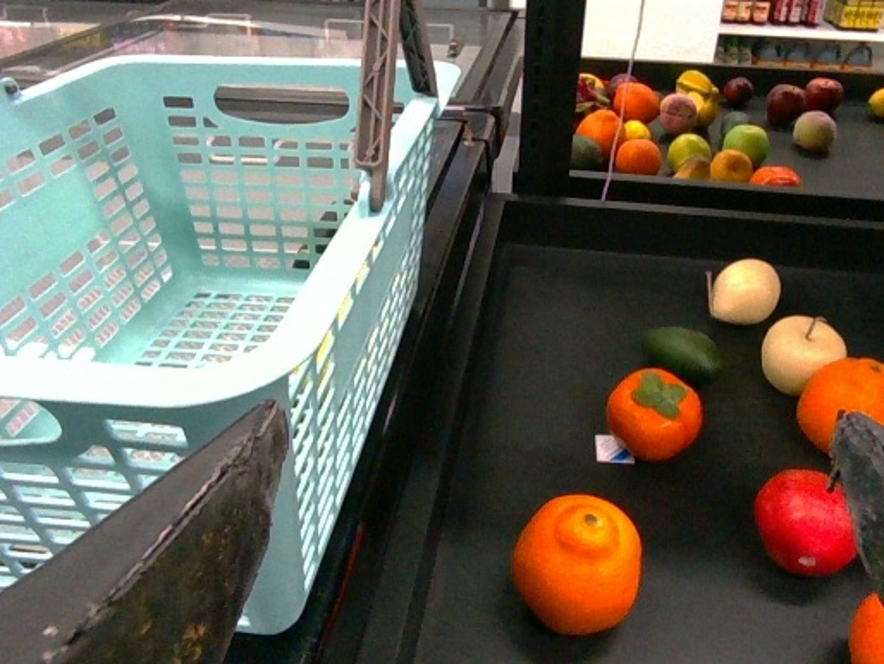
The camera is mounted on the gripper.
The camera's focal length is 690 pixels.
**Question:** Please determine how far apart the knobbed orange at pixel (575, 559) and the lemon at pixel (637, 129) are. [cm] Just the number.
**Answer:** 97.4

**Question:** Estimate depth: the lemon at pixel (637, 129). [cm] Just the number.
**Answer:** 128.1

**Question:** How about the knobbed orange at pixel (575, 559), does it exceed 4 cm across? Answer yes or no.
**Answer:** Yes.

